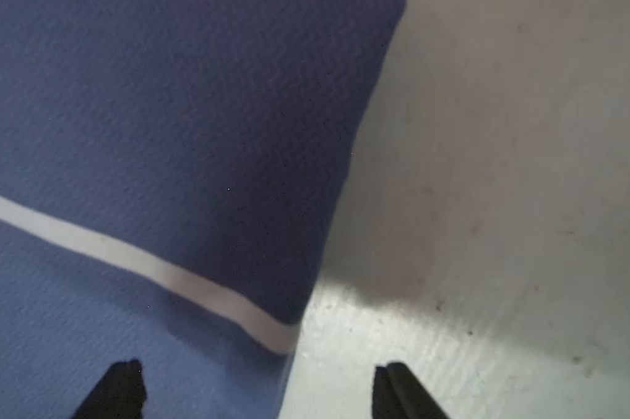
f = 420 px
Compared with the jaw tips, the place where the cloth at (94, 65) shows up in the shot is higher.
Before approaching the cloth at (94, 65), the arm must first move 4.0 cm to the left and 6.3 cm up.
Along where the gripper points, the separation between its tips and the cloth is 2.7 cm.
